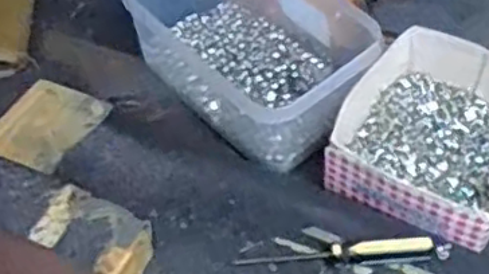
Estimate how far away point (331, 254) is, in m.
0.493
